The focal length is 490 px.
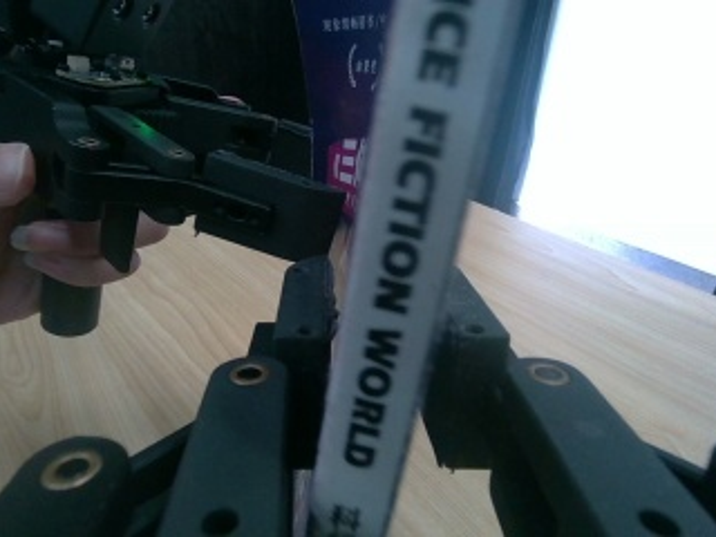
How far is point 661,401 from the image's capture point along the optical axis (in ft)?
1.079

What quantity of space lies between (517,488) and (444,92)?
55 mm

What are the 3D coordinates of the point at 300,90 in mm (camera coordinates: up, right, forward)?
(524, -170, 1422)

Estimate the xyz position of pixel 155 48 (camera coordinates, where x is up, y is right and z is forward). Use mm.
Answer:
(513, -472, 1099)

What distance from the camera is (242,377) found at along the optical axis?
0.072 m

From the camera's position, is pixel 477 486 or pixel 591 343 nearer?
pixel 477 486

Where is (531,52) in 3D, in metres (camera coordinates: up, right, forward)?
(0.775, 0.618, 1.775)

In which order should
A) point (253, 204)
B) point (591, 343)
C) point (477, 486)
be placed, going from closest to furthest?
point (253, 204) < point (477, 486) < point (591, 343)

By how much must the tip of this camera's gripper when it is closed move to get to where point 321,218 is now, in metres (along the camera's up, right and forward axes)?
(0.020, -0.012, 0.021)

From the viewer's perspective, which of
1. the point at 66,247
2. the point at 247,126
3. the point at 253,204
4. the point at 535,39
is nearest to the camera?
the point at 253,204

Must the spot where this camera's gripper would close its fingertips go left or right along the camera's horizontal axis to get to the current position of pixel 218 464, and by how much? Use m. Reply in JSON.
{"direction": "left", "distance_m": 0.018}

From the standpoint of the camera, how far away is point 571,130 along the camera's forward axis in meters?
1.826

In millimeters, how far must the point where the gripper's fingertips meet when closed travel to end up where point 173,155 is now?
66

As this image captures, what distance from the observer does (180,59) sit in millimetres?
1142

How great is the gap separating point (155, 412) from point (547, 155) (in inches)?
75.14

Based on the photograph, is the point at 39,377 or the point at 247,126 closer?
the point at 247,126

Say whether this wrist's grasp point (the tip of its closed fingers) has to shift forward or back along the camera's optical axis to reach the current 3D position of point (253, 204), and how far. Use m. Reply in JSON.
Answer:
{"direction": "forward", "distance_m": 0.020}

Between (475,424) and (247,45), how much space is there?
4.406 feet

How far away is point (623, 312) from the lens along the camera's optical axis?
0.417 meters

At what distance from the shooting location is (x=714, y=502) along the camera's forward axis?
0.190 ft

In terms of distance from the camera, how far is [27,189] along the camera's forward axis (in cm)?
13.9

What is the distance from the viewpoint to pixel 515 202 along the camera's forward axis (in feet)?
6.784

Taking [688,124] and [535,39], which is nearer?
[688,124]

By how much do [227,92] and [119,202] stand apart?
4.085ft

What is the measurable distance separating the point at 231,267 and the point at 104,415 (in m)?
0.191

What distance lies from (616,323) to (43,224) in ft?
1.321

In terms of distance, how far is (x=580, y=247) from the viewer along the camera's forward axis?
0.518 meters
